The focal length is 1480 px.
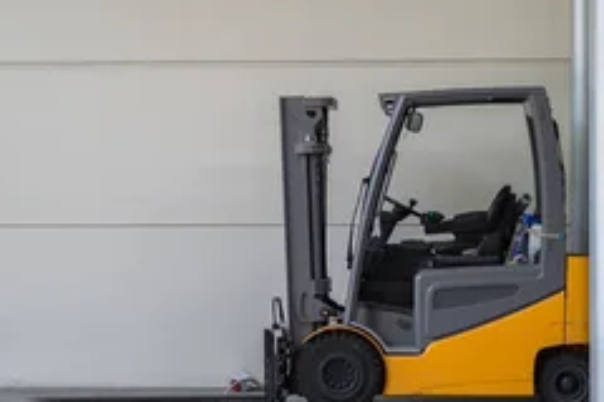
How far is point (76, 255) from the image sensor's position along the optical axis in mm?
12474

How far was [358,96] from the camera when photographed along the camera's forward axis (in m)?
12.3

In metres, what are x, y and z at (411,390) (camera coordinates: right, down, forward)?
(0.76, 1.33, 10.26)

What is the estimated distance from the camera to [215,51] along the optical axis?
1239cm

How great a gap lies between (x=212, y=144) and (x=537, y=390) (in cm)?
368

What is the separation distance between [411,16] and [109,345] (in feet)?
12.2

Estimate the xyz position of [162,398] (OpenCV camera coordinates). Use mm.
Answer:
(-1051, 1486, 11086)

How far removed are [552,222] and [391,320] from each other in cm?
133

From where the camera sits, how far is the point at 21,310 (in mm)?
12510

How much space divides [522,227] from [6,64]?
4.80 metres

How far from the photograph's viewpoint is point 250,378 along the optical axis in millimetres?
12264

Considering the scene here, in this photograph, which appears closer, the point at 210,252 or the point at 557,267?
the point at 557,267

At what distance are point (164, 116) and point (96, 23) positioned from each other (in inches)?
37.9

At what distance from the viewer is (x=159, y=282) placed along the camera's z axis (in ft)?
40.7

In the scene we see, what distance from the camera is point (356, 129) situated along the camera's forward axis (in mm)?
12232

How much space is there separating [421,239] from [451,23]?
1.96 m

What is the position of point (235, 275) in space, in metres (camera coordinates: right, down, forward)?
(-0.56, 0.62, 12.37)

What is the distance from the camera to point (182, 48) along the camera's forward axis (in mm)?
12420

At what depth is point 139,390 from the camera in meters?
12.2

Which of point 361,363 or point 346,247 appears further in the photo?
point 346,247

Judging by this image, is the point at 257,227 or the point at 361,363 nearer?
the point at 361,363
